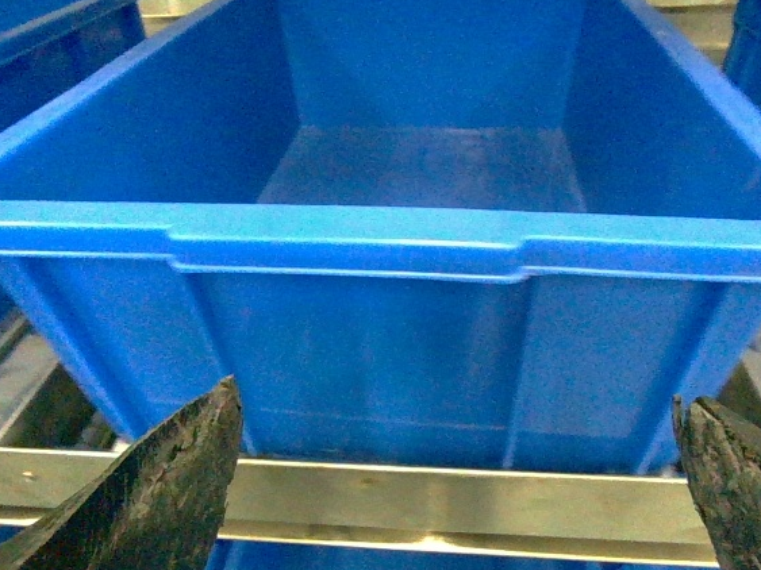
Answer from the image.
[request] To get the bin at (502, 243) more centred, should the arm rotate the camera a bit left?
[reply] no
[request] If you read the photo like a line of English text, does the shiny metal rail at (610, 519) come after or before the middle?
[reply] after
